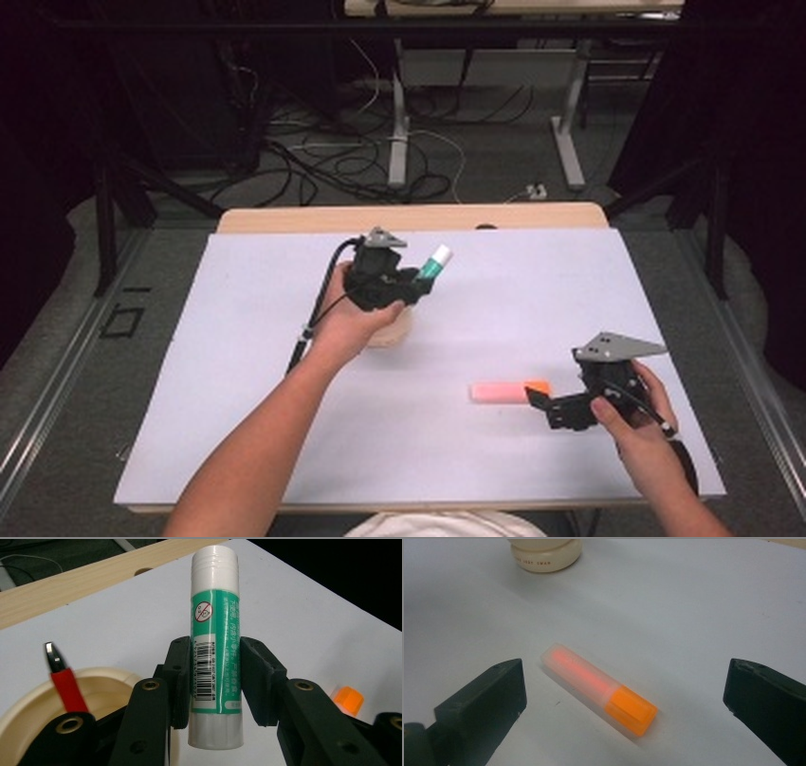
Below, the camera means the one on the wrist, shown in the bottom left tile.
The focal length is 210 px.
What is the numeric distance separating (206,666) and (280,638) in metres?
0.251

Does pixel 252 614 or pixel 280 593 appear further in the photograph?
pixel 280 593

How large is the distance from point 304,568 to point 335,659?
15.70 inches

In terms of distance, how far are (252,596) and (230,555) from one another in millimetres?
274

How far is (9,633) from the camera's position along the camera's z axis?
244 mm

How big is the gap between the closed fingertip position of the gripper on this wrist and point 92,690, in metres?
0.090

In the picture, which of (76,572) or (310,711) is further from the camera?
(76,572)

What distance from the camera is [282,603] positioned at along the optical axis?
0.352 m

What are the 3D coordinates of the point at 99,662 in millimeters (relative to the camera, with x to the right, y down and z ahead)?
(-119, 11, 239)

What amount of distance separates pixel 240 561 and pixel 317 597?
0.526 feet

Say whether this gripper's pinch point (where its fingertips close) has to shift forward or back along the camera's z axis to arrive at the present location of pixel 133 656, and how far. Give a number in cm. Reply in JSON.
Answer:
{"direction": "forward", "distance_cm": 13.6}

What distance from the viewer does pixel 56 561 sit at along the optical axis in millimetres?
1306

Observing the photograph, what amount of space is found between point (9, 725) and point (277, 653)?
27.5 centimetres

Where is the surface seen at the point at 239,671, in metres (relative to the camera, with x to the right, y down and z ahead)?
(0.016, 0.008, 0.088)

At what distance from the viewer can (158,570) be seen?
1.148 ft

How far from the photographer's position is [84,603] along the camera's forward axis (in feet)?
0.944

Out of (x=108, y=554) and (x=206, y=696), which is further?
(x=108, y=554)

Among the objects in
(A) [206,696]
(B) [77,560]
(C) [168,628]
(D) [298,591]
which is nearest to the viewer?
(A) [206,696]

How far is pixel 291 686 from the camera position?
6.7cm

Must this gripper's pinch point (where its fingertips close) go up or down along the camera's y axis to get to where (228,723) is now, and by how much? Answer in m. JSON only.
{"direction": "down", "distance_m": 0.021}

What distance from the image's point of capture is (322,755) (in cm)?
4.8

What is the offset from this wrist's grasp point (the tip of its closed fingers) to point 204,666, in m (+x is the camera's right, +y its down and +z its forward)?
(-0.008, -0.002, -0.031)

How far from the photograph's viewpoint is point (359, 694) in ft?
0.804

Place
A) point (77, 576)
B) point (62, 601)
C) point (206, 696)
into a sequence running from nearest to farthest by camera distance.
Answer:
point (206, 696) → point (62, 601) → point (77, 576)

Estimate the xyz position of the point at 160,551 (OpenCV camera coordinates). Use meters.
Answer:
(-0.084, -0.208, 0.421)

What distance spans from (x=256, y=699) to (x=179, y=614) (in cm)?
23.8

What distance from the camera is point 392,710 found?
262 millimetres
